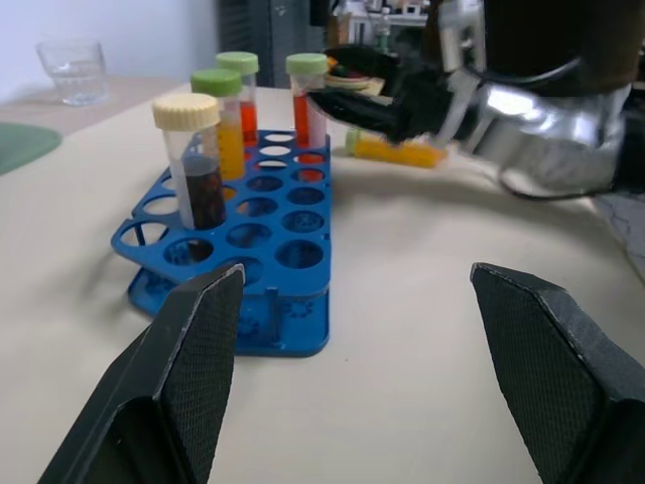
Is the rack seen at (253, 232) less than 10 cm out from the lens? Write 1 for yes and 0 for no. 0
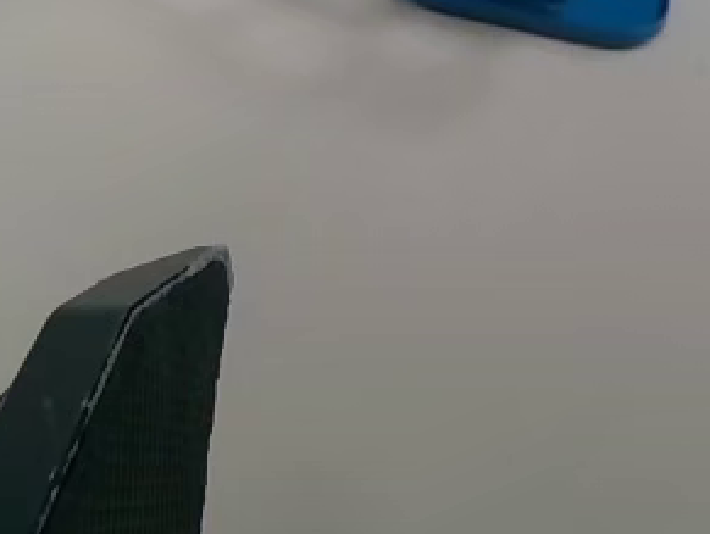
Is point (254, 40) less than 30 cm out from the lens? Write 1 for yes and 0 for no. 1
